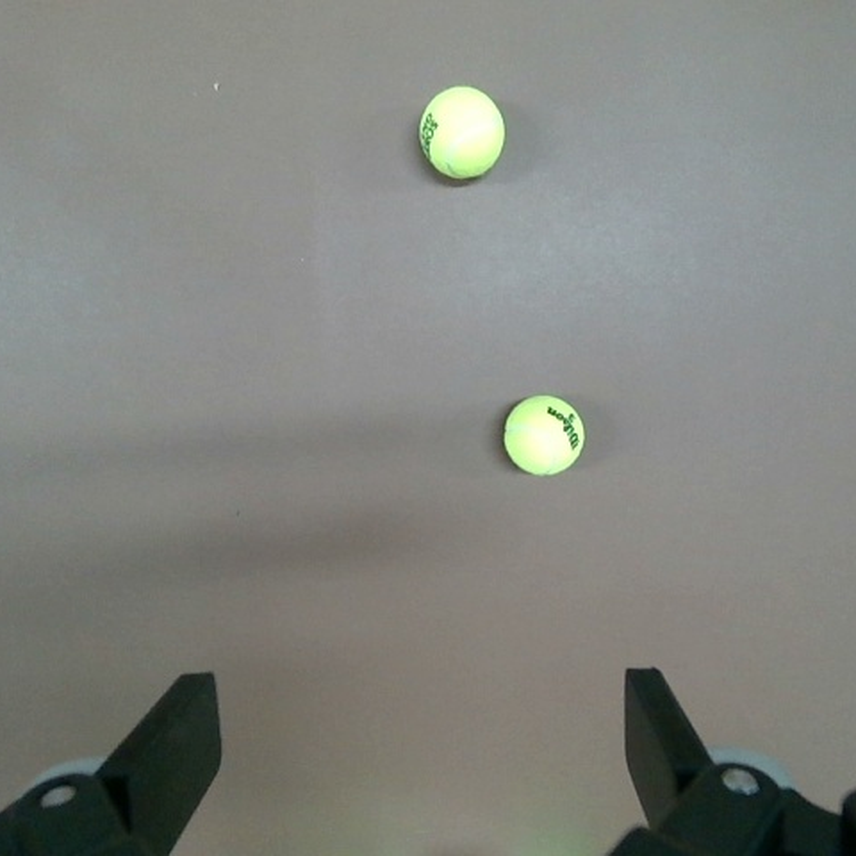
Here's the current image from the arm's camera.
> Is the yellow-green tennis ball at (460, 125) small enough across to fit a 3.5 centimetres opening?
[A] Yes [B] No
B
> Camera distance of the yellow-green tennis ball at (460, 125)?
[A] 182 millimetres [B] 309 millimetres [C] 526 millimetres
C
